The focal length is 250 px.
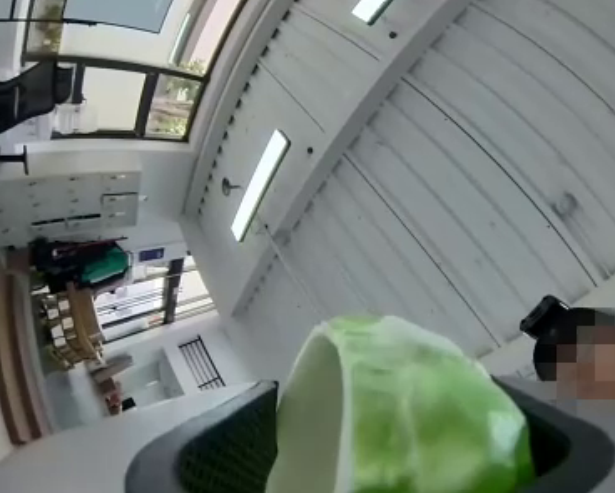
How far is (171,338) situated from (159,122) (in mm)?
6584

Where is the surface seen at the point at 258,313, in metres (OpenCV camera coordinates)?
(-0.655, 0.855, 3.276)

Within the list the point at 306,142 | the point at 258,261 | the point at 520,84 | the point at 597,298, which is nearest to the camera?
the point at 597,298

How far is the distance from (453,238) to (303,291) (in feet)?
5.033

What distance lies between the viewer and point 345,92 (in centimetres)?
188.9

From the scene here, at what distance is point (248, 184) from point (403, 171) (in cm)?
196.2

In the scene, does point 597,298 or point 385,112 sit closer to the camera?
point 597,298

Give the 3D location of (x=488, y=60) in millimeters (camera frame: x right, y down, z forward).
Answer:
(1021, -1177, 1093)

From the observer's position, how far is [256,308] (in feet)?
10.791

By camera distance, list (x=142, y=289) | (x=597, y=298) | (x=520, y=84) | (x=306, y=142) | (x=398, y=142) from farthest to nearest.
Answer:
(x=142, y=289), (x=306, y=142), (x=398, y=142), (x=520, y=84), (x=597, y=298)

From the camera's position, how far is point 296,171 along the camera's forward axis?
2.388 m

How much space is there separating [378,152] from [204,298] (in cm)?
721.5

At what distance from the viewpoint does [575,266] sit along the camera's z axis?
35.36 inches

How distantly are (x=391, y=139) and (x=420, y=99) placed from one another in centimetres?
33.9

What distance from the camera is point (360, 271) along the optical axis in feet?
6.609

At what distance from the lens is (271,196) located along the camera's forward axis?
271.7 centimetres

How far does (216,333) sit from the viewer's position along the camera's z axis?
830.0 cm

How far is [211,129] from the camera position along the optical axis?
3207 millimetres

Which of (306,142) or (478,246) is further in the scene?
(306,142)

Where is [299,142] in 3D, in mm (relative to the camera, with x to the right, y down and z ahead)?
(-93, -964, 2318)

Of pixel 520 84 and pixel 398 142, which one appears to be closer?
pixel 520 84

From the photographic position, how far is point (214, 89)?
2880mm

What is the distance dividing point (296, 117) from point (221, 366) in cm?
787.9
